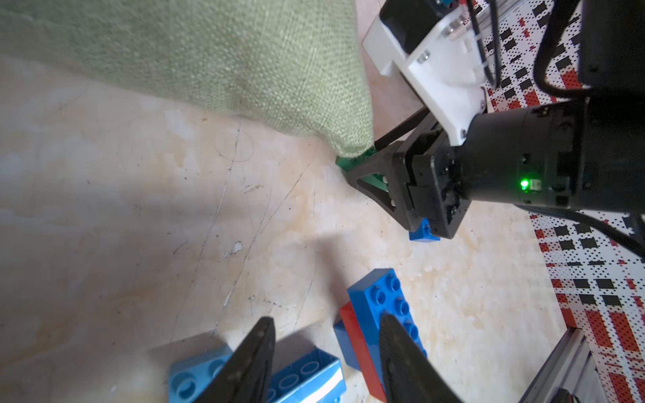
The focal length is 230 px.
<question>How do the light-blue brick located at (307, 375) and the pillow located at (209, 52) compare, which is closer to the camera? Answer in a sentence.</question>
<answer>Of the two, the light-blue brick located at (307, 375) and the pillow located at (209, 52), the one nearest the camera is the pillow.</answer>
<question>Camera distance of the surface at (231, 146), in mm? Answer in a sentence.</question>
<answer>The distance from the camera to the surface at (231, 146) is 178 millimetres.</answer>
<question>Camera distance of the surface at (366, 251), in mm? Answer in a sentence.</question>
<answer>From where the picture was taken, the surface at (366, 251) is about 226 millimetres away.</answer>
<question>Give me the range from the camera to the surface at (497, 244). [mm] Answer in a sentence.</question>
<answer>Measured from the camera, the surface at (497, 244) is 379 millimetres away.</answer>
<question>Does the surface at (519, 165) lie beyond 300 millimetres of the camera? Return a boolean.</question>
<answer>False</answer>
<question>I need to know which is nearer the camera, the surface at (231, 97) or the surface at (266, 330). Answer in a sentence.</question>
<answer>The nearer to the camera, of the surface at (231, 97) and the surface at (266, 330), is the surface at (266, 330).</answer>
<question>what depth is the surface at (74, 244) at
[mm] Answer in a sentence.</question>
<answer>The z-distance from the camera to the surface at (74, 244) is 120 millimetres.</answer>
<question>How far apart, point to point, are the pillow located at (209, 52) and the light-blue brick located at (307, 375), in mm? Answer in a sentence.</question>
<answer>The vector from the pillow located at (209, 52) to the light-blue brick located at (307, 375) has a length of 170 millimetres.</answer>
